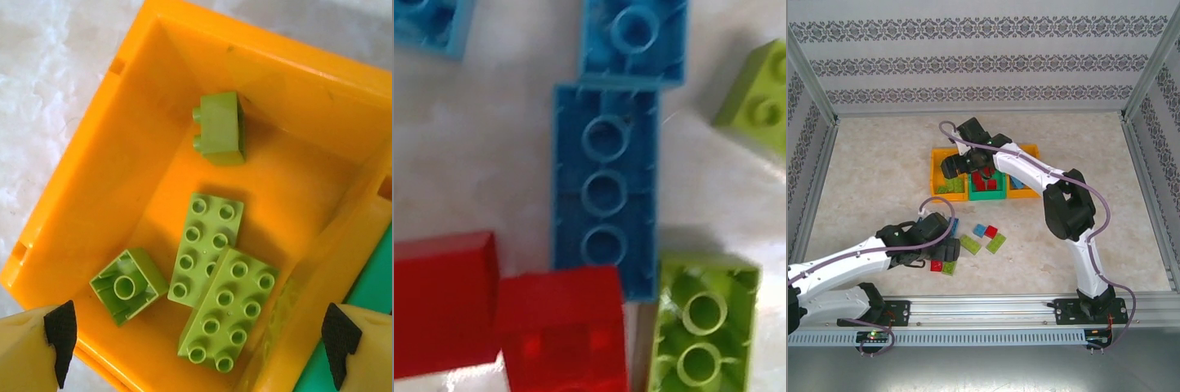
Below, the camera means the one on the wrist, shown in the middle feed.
What's the along-axis gap between the gripper tips and the upturned lime brick at 699,343?

35 millimetres ahead.

For pointing straight at the upturned lime brick at 699,343, is the needed shift up or down in the camera frame?

Down in the wrist-cam view.

What is the depth gap between the gripper fingertips and the red brick at 561,343, along the approach direction only?

Close to 13 millimetres.

how much do i slide the jaws over and up or down so they're lined up on the red brick at 561,343

Approximately 11 millimetres to the left and 19 millimetres down.

The gripper needs to line up with the upturned lime brick at 699,343; what side-to-side move does that take?

From here, 29 millimetres to the right.

